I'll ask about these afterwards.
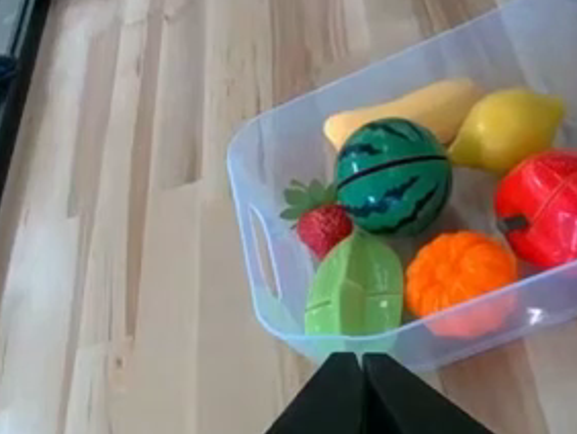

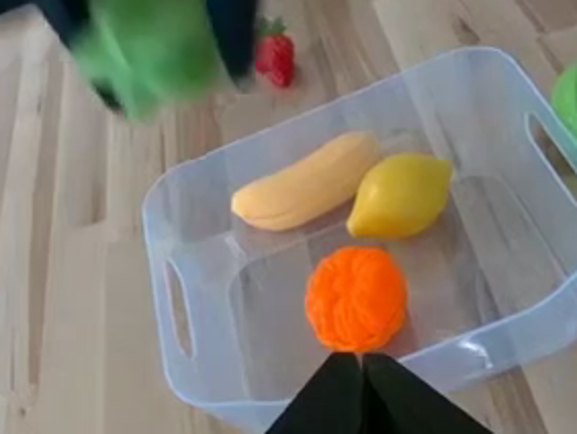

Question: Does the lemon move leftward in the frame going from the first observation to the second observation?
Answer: yes

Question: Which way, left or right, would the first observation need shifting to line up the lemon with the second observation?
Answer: left

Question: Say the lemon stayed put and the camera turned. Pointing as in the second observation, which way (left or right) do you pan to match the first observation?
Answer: left

